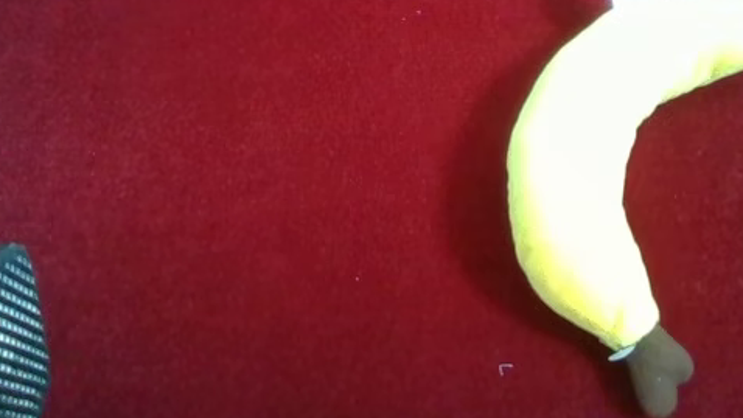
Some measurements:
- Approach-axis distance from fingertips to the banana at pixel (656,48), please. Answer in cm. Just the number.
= 25.6
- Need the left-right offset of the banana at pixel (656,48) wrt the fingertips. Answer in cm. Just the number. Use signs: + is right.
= +10.1
